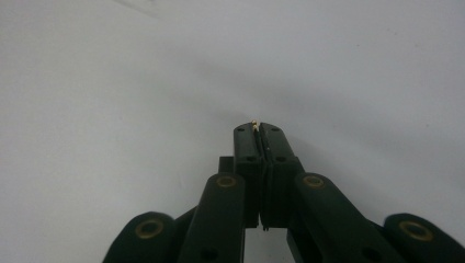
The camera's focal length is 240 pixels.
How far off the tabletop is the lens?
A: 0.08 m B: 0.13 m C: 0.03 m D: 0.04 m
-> B
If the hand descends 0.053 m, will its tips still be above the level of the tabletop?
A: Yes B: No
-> B
